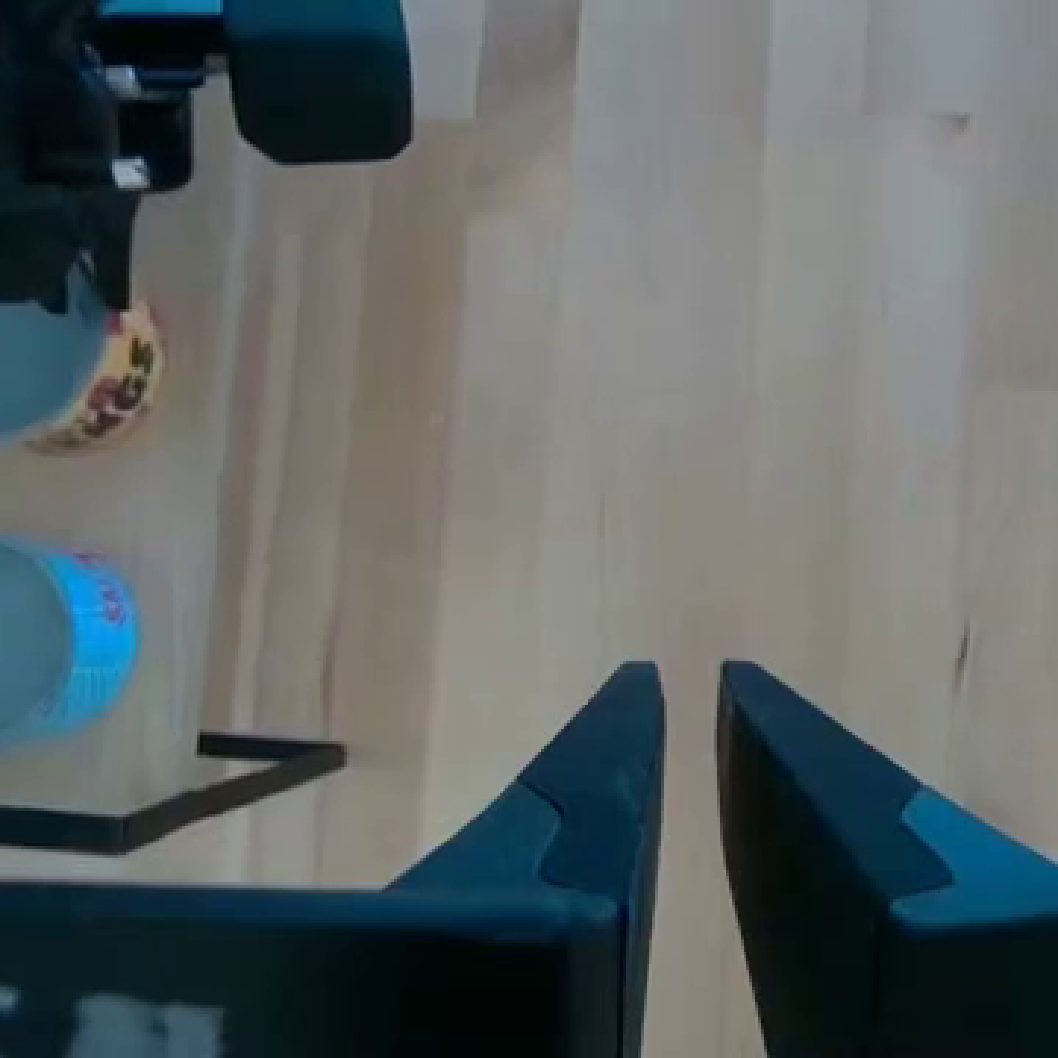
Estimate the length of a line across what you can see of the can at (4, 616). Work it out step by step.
Physical size ~ 6.1 cm
Opposite edges: (4, 536), (4, 747)
Size in pixels = 747 - 536 = 211 px
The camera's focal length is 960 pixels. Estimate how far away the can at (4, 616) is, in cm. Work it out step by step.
Distance from the camera = focal length * physical size / size in pixels = 960 * 6.1 / 211 = 27.8 cm
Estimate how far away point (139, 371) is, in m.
0.300
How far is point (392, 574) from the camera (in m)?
0.450
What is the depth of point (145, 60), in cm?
20.7
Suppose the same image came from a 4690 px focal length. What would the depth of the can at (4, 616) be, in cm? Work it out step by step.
Distance from the camera = focal length * physical size / size in pixels = 4690 * 6.1 / 211 = 135.6 cm
